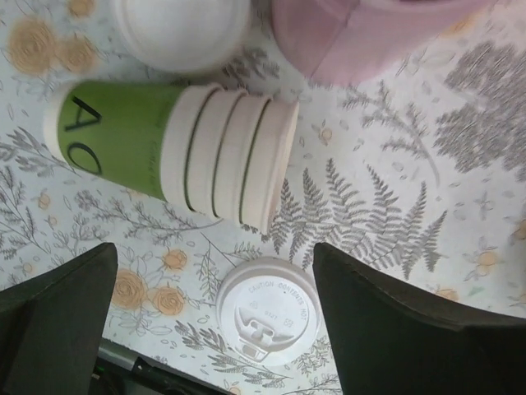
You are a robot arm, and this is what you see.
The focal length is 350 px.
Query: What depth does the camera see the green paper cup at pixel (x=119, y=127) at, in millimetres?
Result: It's about 208 millimetres away.
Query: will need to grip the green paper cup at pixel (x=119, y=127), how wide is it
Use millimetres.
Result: I'd put it at 63 millimetres.
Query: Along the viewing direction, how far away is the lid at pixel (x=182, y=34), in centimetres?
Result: About 22.0 centimetres.
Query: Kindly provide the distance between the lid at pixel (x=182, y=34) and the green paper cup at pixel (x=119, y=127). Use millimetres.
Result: Best guess: 71 millimetres.
